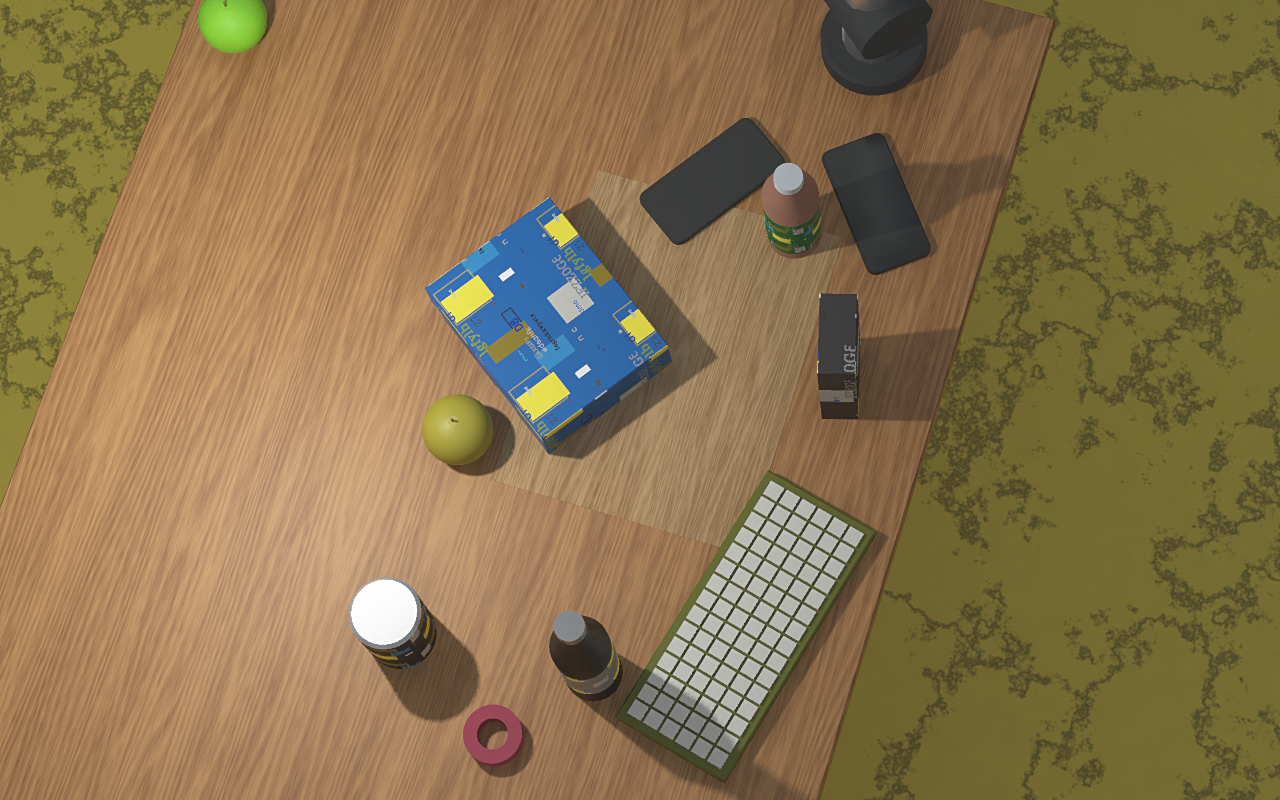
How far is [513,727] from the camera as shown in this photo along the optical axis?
304.4 centimetres

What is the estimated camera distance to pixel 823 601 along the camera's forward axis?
3.057 meters

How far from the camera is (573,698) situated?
3066 mm

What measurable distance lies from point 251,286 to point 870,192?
670 mm

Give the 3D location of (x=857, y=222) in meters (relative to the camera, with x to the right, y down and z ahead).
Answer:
(0.230, -0.188, 3.174)

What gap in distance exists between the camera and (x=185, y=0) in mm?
4141

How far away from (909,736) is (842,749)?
0.281 ft

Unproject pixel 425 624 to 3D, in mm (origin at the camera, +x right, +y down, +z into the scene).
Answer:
(-216, 226, 3023)

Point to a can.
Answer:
(392, 622)

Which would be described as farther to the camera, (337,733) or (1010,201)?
(1010,201)

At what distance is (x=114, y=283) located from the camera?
3.236 metres

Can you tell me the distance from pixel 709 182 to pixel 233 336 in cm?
53.5

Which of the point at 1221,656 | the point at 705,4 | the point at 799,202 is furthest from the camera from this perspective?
the point at 1221,656

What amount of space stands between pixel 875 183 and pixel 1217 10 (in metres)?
1.016

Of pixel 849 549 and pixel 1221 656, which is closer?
pixel 849 549

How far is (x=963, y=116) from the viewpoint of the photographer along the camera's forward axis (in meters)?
3.205

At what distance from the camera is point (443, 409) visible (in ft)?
10.156

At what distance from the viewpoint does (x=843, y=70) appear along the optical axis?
3.194 m

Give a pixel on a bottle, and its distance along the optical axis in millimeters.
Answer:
[792, 211], 3053 millimeters
